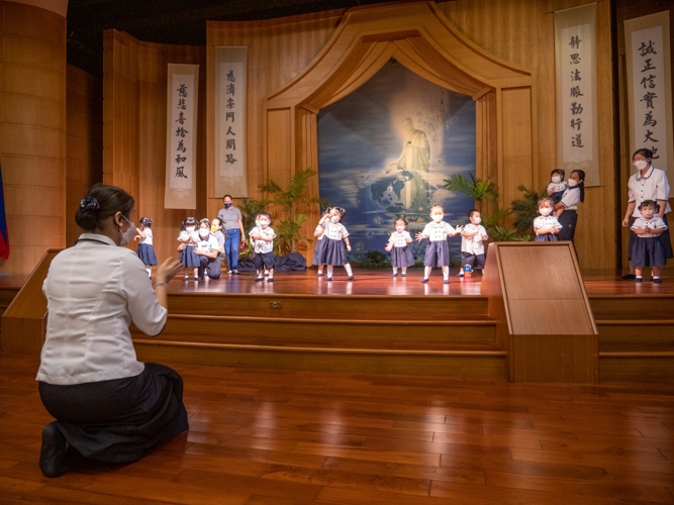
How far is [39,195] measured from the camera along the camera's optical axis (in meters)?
8.41

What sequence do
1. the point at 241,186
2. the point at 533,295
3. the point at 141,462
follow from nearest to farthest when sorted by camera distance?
the point at 141,462 < the point at 533,295 < the point at 241,186

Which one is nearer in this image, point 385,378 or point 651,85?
point 385,378

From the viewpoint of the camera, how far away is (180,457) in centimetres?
208

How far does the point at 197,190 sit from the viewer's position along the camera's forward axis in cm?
1089

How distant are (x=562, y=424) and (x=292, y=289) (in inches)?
127

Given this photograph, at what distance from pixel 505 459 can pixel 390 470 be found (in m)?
0.50

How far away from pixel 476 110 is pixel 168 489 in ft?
28.9

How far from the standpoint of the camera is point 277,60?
31.4 ft

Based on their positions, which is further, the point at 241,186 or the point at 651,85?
the point at 241,186

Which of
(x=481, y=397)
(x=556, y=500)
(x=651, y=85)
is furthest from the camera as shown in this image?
(x=651, y=85)

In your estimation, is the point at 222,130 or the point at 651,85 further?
the point at 222,130

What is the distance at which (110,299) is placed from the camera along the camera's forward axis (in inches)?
74.8

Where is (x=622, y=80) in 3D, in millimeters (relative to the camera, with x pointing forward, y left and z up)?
(8328, -4968, 2993)

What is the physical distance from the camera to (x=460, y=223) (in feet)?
33.0

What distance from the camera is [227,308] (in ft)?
15.1

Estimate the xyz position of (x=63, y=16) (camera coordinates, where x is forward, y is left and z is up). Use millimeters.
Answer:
(8703, 4971, 4283)

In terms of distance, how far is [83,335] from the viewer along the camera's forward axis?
1889mm

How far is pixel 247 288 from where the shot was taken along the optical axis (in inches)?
213

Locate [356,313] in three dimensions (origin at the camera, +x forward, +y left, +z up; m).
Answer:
(4.26, -0.17, -0.54)

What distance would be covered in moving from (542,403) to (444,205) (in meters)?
7.74

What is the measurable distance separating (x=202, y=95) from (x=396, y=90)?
14.3 feet

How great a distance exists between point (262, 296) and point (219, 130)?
6.07m
